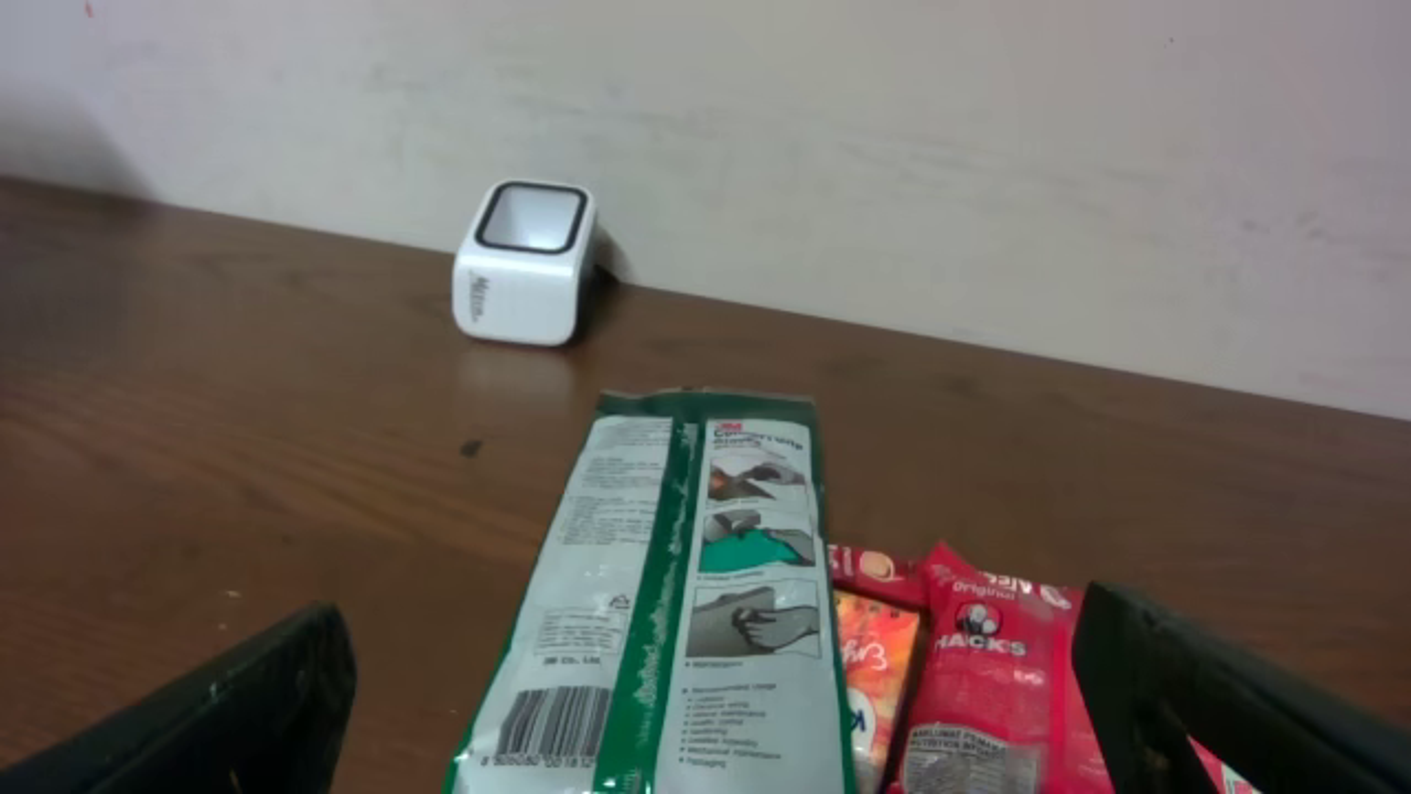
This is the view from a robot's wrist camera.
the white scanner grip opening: 0.092 m
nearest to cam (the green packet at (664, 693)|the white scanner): the green packet
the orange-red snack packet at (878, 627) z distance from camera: 0.283 m
